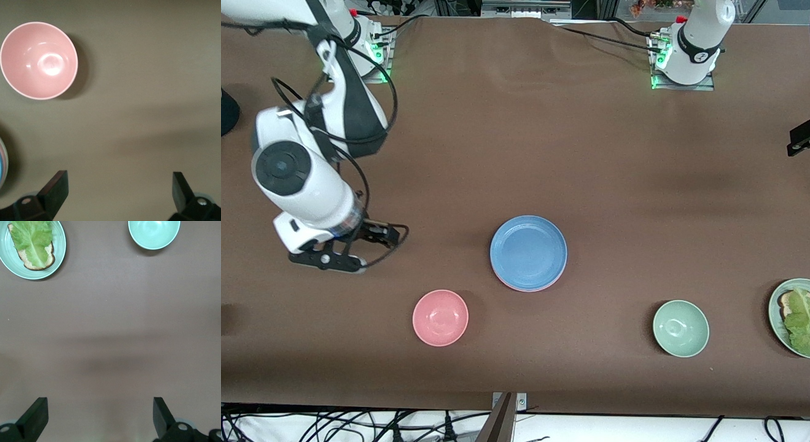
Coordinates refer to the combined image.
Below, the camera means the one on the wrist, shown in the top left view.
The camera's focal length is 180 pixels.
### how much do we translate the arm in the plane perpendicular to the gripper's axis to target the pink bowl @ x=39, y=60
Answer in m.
left: 0.176 m and up: 0.138 m

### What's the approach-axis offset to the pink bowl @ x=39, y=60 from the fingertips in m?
~0.209 m

